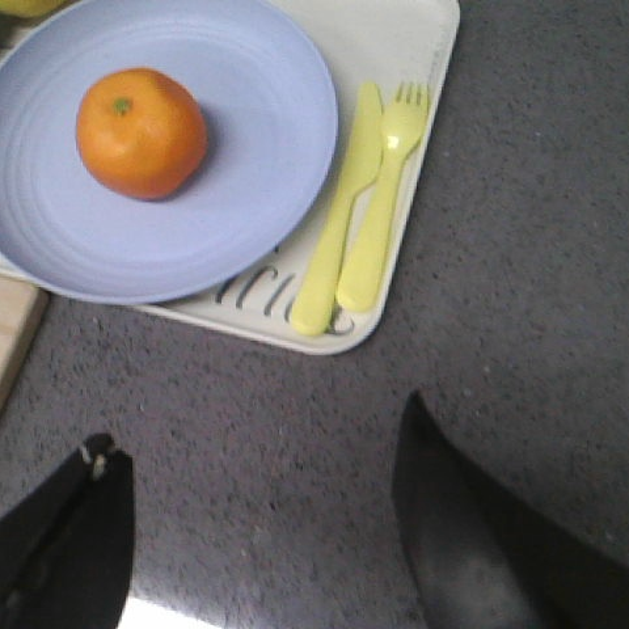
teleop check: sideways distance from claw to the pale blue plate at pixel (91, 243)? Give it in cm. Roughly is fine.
Roughly 10 centimetres left for the pale blue plate at pixel (91, 243).
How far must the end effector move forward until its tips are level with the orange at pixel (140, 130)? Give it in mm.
Approximately 254 millimetres.
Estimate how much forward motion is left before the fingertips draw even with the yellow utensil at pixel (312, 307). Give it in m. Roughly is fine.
Roughly 0.23 metres.
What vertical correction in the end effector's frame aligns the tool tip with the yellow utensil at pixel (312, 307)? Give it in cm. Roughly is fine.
In gripper coordinates, the vertical correction needed to align with the yellow utensil at pixel (312, 307) is 6 centimetres down.
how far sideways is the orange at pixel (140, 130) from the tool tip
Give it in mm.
Maybe 61 millimetres left.
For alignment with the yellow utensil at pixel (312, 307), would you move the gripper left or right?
For the yellow utensil at pixel (312, 307), it's right.
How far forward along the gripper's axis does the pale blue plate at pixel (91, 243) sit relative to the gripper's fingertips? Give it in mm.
280 millimetres.
